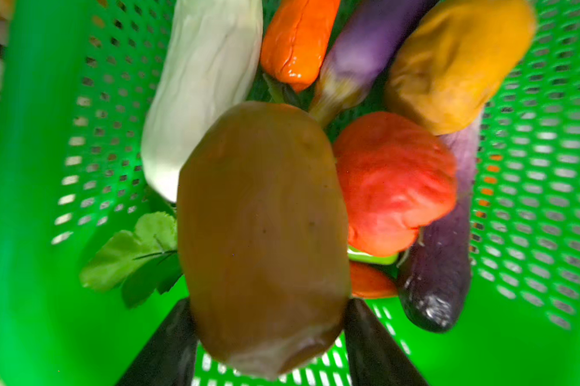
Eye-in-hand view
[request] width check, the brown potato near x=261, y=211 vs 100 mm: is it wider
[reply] no
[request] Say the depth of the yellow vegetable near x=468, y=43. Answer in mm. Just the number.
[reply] 144
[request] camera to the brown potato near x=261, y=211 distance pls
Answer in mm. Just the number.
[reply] 78
